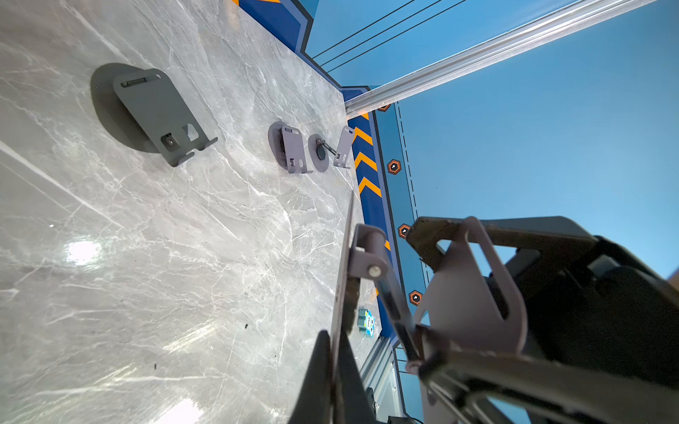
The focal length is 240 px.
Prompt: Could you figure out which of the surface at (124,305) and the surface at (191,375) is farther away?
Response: The surface at (191,375).

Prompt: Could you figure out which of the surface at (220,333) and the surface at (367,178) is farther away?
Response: The surface at (367,178).

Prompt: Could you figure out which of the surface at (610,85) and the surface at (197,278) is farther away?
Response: The surface at (610,85).

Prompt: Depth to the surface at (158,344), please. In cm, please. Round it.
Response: 21 cm.

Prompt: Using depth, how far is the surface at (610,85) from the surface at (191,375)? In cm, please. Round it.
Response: 89 cm.

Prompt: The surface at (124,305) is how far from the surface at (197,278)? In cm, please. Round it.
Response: 6 cm.

